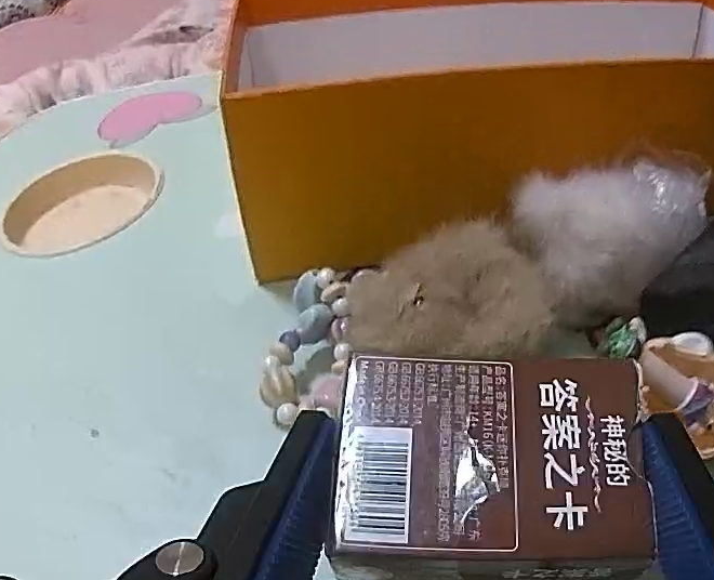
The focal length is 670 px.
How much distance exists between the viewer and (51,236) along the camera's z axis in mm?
272

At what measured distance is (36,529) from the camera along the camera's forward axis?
0.154 meters

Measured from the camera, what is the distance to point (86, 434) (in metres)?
0.179

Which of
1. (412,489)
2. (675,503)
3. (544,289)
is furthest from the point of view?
(544,289)

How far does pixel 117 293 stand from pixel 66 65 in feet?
1.883

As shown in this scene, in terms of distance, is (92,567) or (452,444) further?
(92,567)

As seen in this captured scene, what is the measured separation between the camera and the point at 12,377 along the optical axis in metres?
0.199

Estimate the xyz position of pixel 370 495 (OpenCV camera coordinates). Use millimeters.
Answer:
(1, 34, 106)

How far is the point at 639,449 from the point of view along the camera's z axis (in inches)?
4.16

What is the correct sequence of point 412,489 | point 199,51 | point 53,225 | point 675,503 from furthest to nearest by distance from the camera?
point 199,51 → point 53,225 → point 412,489 → point 675,503

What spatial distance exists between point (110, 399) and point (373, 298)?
0.284 feet

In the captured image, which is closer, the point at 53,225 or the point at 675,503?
the point at 675,503

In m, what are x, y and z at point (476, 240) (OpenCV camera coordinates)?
(0.033, -0.014, 0.181)

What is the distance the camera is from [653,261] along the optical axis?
0.172 m

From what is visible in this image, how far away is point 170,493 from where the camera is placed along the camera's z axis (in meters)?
0.162

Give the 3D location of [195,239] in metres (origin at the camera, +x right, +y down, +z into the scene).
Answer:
(-0.062, -0.018, 0.247)

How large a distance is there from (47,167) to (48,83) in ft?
1.249

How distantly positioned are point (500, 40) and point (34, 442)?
0.265 meters

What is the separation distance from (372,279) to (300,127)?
0.161 ft

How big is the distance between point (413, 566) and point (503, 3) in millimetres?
270

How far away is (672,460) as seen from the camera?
3.60 inches

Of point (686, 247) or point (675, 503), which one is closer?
point (675, 503)

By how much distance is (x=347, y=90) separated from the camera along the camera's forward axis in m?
0.179
